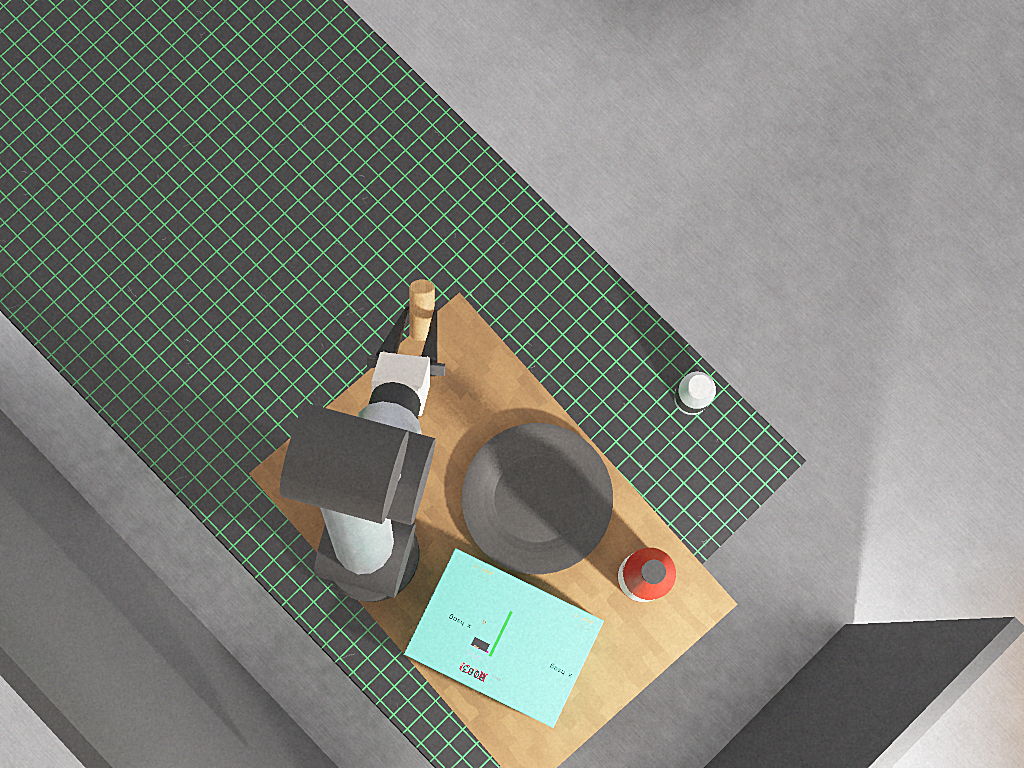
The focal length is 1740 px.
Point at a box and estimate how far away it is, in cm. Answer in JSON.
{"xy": [504, 637], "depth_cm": 226.5}
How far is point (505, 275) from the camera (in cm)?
240.1
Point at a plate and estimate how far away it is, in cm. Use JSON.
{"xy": [537, 498], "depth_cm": 235.2}
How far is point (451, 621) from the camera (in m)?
2.268
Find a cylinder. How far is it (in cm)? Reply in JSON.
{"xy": [421, 308], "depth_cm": 210.5}
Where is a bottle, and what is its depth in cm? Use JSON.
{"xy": [646, 575], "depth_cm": 215.1}
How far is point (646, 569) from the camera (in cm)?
215.2
